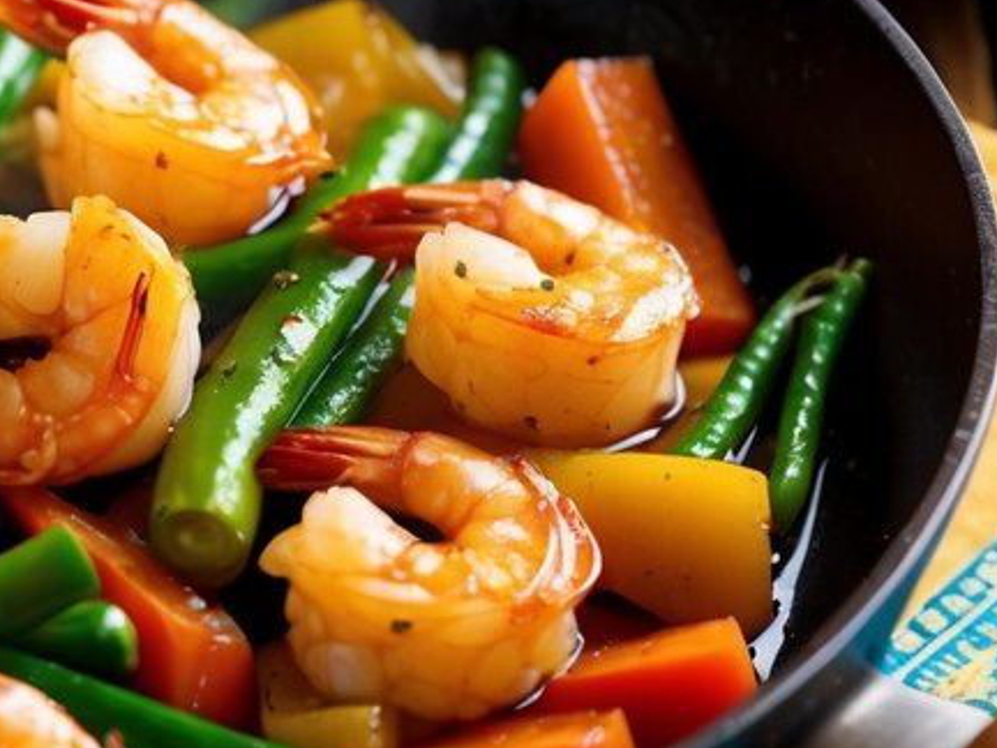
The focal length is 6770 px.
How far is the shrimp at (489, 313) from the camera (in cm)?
83.2
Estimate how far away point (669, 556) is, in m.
0.825
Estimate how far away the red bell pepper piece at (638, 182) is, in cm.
89.3
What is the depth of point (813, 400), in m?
0.854
